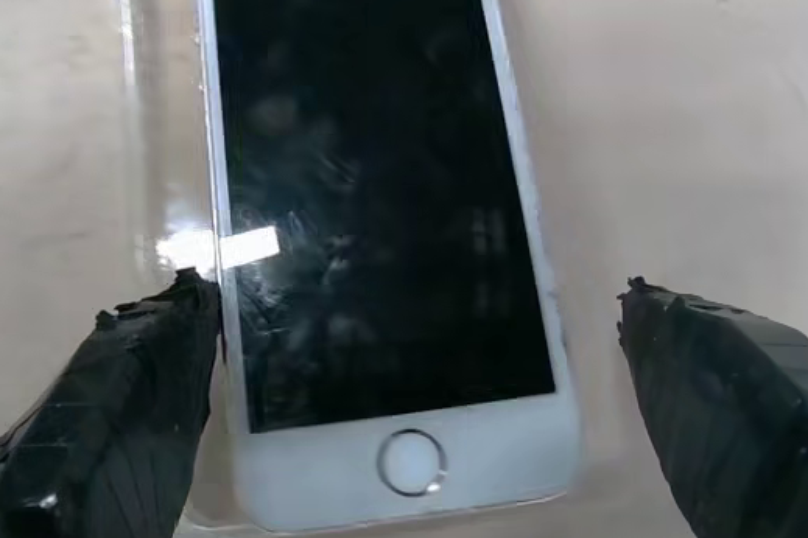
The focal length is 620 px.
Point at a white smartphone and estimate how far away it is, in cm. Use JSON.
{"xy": [400, 377], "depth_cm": 9.3}
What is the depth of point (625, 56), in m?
0.125
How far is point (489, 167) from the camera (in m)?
0.102
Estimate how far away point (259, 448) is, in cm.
9.3
